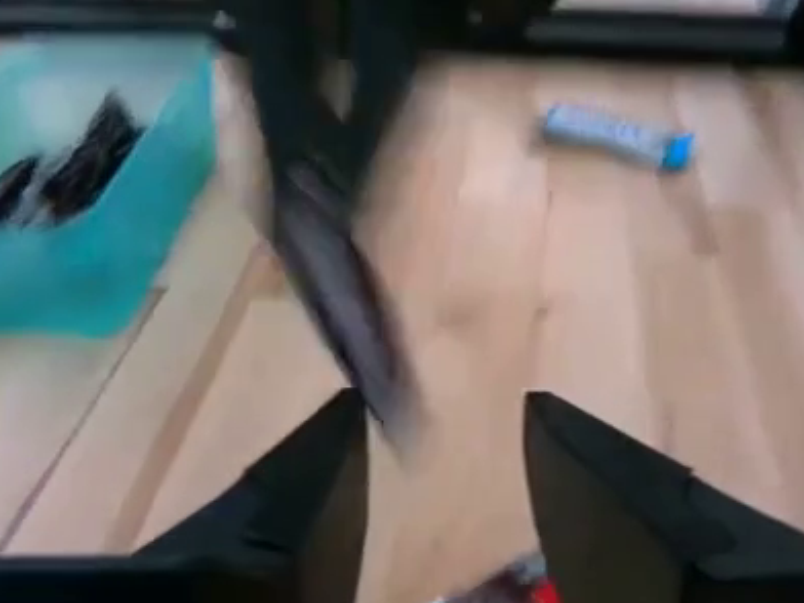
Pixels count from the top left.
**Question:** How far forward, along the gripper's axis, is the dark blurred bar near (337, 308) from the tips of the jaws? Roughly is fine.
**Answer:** 9 mm along the approach axis.

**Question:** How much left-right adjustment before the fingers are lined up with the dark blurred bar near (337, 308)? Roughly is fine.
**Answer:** About 19 mm to the left, I think.

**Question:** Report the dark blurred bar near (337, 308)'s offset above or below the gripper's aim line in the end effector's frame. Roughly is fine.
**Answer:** 16 mm up in the tool frame.

